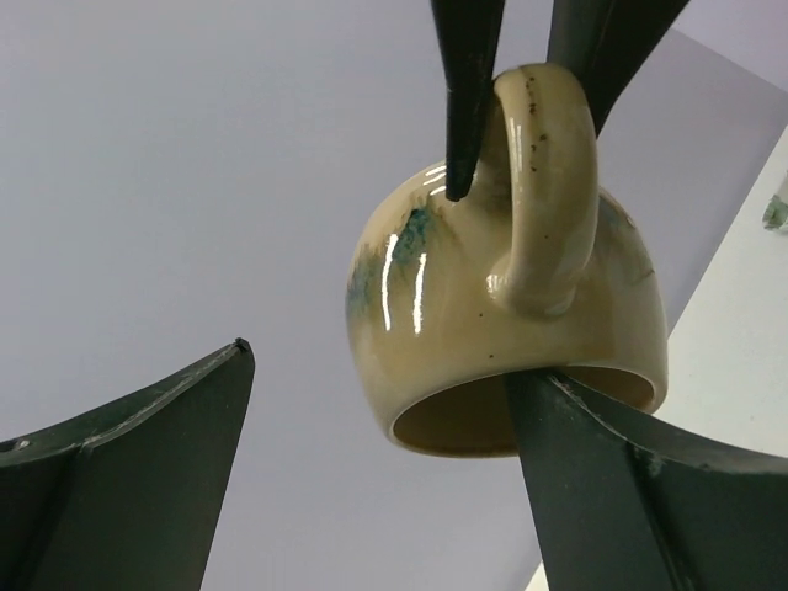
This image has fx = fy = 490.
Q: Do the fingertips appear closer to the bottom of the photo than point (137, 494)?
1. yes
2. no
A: 2.
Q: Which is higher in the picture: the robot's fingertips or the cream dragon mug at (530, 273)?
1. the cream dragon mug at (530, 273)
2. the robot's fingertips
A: 1.
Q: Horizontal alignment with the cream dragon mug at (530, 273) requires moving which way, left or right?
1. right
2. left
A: 1.
